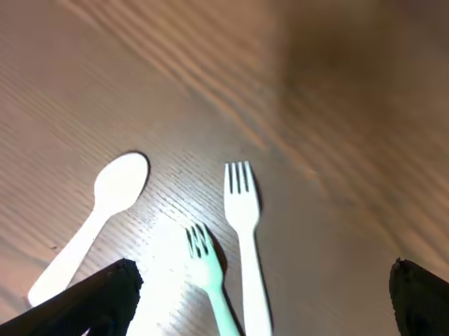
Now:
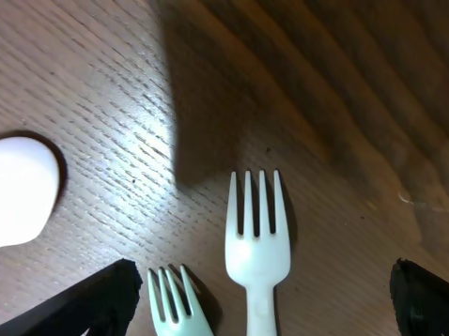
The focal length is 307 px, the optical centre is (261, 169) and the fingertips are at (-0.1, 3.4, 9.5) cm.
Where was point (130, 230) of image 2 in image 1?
[176, 202]
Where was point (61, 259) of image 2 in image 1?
[138, 224]
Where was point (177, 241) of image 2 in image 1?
[201, 208]
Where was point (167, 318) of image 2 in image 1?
[194, 256]
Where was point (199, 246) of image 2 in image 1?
[212, 209]
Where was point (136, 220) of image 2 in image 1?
[180, 196]
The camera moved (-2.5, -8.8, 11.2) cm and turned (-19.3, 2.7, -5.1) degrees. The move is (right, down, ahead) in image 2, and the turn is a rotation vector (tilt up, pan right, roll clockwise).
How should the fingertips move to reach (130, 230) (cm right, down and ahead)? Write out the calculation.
Match in image 1: (176, 202)
Lens distortion: small
With the camera's turn undone = (176, 202) rotated by (19.3, -2.7, 5.1) degrees = (160, 88)
Shift in y = 88 - 230 = -142 px
Pixels from centre = 88 - 169 = -81 px
Depth = (focal length * move down - pixels from centre * move ahead) / shift = (307 * (-8.8) - (-81) * 11.2) / (-142) = (-2701.6 - (-907.2)) / (-142) = -1794.4 / (-142) = 12.6 cm
Right of the camera = (x - centre x) * depth / focal length = (130 - 261) * 12.6 / 307 = -5.4 cm
Down from the camera = (y - centre y) * depth / focal length = (230 - 169) * 12.6 / 307 = 2.5 cm
Offset = (right, down, depth) - fingertips = (-5.4, 2.5, 12.6) - (-0.1, 3.4, 9.5) = (-5.3, -0.9, 3.1) cm
If I closed now, would that point be between the fingertips? no
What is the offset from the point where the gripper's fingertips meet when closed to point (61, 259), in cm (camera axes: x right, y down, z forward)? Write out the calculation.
Match in image 1: (138, 224)
Lens distortion: small
With the camera's turn undone = (138, 224) rotated by (19.3, -2.7, 5.1) degrees = (121, 108)
Shift in y = 108 - 259 = -151 px
Pixels from centre = 108 - 169 = -61 px
Depth = (focal length * move down - pixels from centre * move ahead) / shift = (307 * (-8.8) - (-61) * 11.2) / (-151) = (-2701.6 - (-683.2)) / (-151) = -2018.4 / (-151) = 13.4 cm
Right of the camera ~ -8.9 cm
Down from the camera ~ 4.0 cm
Offset = (right, down, depth) - fingertips = (-8.9, 4.0, 13.4) - (-0.1, 3.4, 9.5) = (-8.8, 0.6, 3.9) cm
If I closed now, would that point be between the fingertips? no
